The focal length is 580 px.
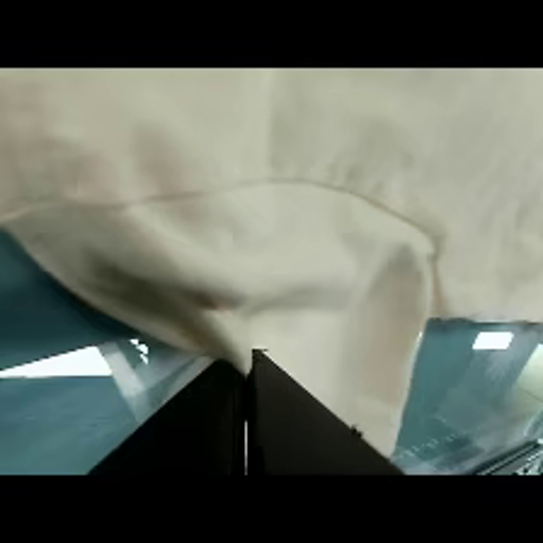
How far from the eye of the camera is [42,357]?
146 mm

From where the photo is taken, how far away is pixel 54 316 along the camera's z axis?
0.469ft

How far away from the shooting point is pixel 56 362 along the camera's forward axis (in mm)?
150

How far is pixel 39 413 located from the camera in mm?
154

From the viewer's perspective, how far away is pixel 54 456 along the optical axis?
0.541 feet

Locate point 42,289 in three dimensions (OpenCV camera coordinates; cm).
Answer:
(-5.0, 0.2, 13.8)

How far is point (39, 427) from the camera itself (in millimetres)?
156

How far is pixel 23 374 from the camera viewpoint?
5.70 inches

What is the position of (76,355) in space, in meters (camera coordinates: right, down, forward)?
(-0.046, 0.019, 0.153)

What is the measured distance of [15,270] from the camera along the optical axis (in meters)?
0.132

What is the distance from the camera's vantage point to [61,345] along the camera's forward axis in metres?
0.148

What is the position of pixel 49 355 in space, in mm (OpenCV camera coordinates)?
(-51, 19, 147)
